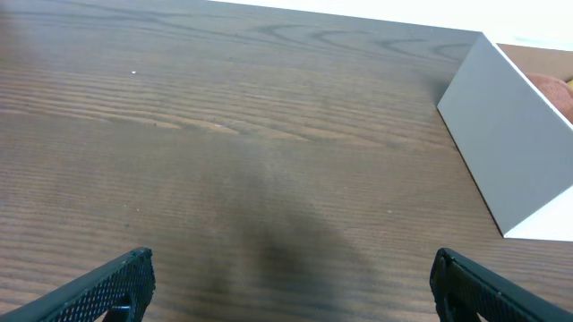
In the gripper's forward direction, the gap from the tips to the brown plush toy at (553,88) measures 18.6 centimeters.
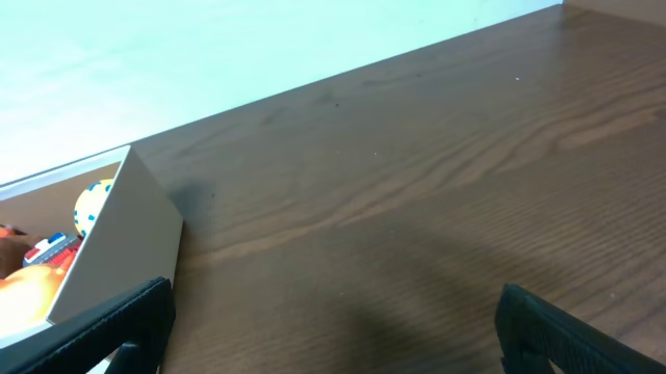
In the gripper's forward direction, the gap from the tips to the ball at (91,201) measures 18.2 centimeters.
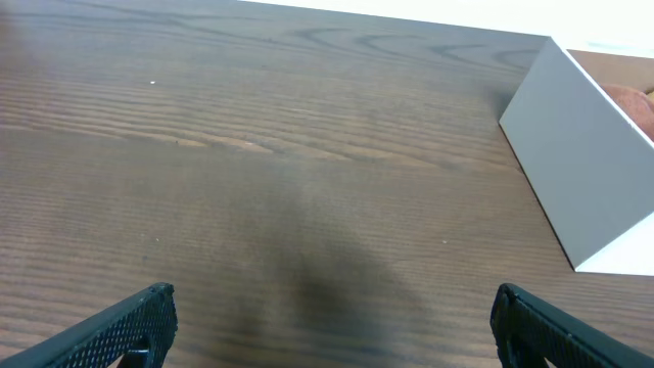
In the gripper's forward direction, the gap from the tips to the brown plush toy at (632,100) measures 18.5 centimeters.
